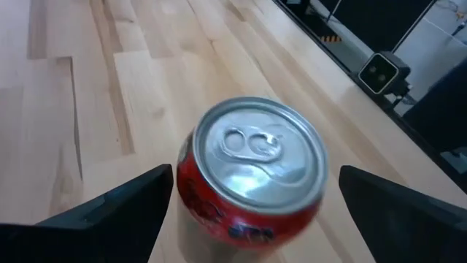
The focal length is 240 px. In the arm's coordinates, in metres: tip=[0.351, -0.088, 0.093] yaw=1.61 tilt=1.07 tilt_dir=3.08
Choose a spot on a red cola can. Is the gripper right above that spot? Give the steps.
Red cola can: at (252, 167)
Spot straight below the gripper: (257, 175)
Gap right in the image ≈ -0.008 m
Gap up in the image ≈ -0.012 m (as if seen from straight overhead; perspective puts the point's pixel above the landing spot)
Image right, in the arm's axes = (cos(yaw), sin(yaw)) = (cos(1.61), sin(1.61)) = (-0.039, 0.999)
Image up, in the arm's axes = (-sin(yaw), cos(yaw)) = (-0.999, -0.039)
Move = gap right × image right + gap up × image up = -0.008 × (-0.039, 0.999) + (-0.012) × (-0.999, -0.039) = (0.012, -0.008) m
New position = tip + move = (0.351, -0.088) + (0.012, -0.008) = (0.363, -0.096) m
Distance to move = √(0.012² + (-0.008)²) = 0.014 m
Lined up (within 0.02 m)? 0.014 < 0.02, so yes
